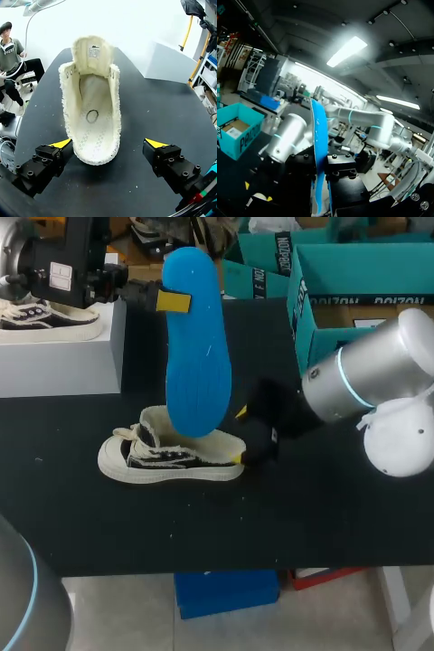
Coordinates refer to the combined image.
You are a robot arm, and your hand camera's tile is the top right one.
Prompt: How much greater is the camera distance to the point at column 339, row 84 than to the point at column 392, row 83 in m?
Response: 2.24 meters

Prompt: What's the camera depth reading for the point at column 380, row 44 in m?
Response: 1.80 meters

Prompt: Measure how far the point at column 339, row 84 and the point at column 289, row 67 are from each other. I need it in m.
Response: 2.80 meters

